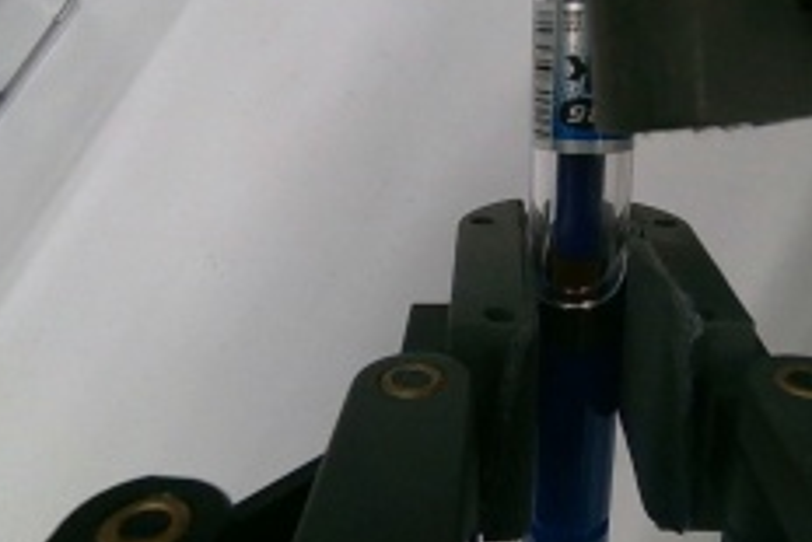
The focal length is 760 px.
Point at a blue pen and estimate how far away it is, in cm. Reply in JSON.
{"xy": [582, 159], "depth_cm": 9.5}
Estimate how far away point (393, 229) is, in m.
0.22
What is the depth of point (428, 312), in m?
0.09
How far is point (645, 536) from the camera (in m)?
0.20
